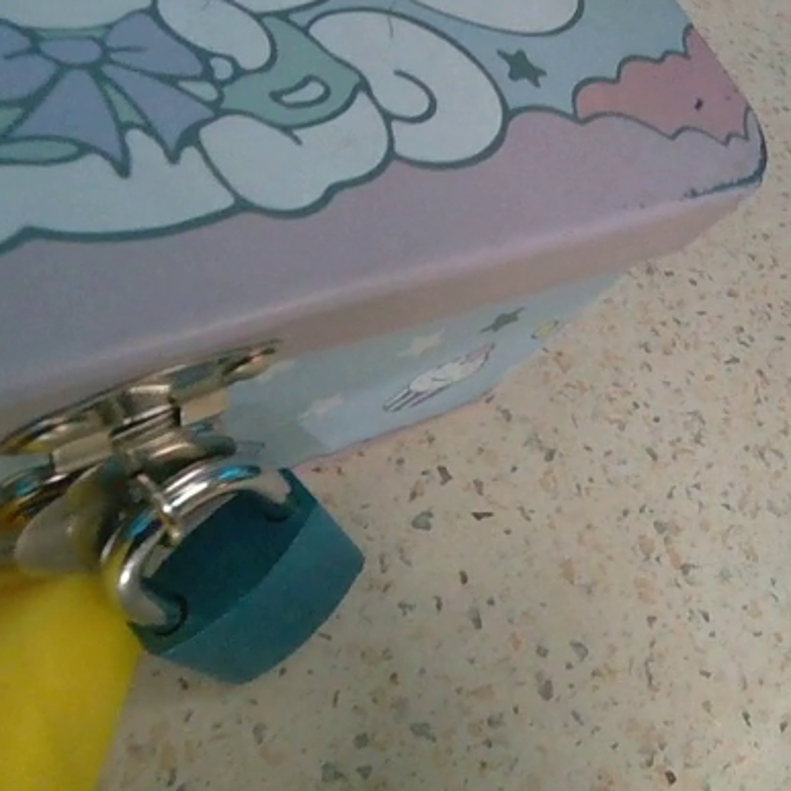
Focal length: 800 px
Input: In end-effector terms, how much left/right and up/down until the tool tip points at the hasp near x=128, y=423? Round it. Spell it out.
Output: Left by three centimetres, up by three centimetres.
